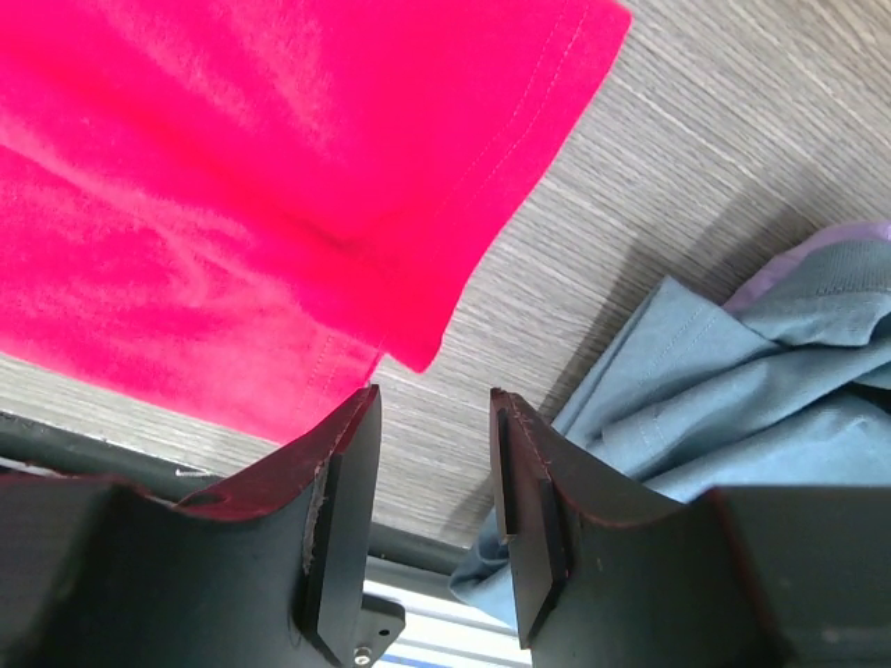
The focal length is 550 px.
**remaining end effector advance to the pink-red cloth at 329,188? [centimeters] Just the number.**
6.7

**Give the horizontal offset in the image from the fingertips to the pink-red cloth at 329,188. [centimeters]**
left by 3.6

